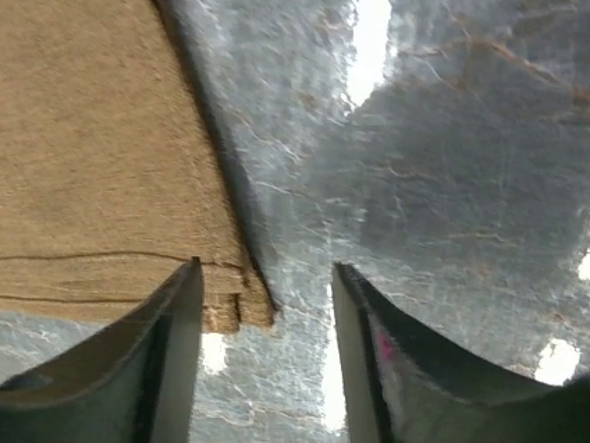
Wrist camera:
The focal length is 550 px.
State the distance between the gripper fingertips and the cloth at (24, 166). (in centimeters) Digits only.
11.9
